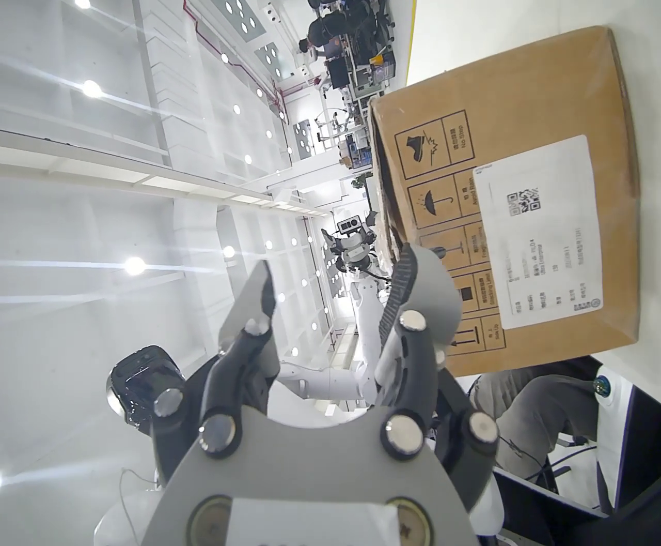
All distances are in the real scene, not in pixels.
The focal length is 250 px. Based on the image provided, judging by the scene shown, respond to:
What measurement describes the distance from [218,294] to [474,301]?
18.010 feet

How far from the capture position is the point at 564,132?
0.145 m

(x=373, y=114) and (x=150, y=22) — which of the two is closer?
(x=373, y=114)

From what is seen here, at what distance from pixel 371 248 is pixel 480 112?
1.577 feet

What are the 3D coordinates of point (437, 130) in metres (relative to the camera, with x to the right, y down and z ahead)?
(0.076, -0.092, 0.163)

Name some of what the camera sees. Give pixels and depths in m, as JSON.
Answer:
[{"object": "box", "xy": [516, 207], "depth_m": 0.164}]

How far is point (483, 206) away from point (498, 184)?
17 mm

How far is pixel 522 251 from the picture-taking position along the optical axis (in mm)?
171

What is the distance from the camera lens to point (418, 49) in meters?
0.514

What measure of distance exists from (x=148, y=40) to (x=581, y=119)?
6.399 meters

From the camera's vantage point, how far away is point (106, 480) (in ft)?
8.713

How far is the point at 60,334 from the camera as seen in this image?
262.3 cm

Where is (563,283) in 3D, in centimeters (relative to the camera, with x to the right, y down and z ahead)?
(17.6, 1.3, 17.0)

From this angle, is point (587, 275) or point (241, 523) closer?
point (241, 523)

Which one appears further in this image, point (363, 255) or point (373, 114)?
point (363, 255)

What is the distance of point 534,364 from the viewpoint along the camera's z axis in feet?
0.632

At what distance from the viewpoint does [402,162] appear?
6.87 inches

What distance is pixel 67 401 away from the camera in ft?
8.336
